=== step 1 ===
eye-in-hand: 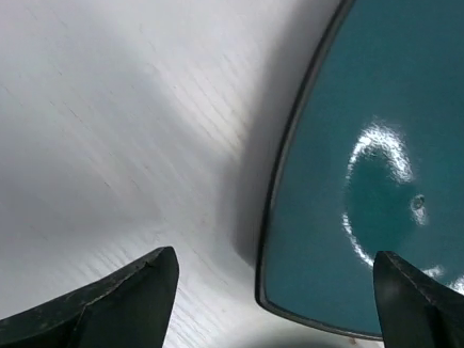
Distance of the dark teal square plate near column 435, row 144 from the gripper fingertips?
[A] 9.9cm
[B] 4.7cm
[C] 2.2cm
A
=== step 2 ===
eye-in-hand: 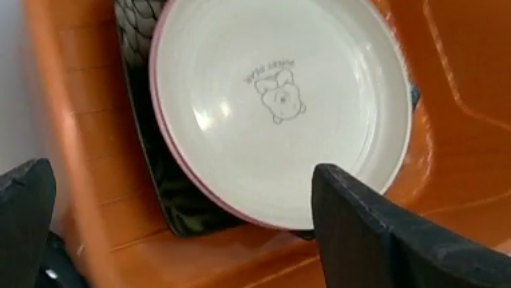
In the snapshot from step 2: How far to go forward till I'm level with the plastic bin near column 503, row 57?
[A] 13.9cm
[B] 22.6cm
B
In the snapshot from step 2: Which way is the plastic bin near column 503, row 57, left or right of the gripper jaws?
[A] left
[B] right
B
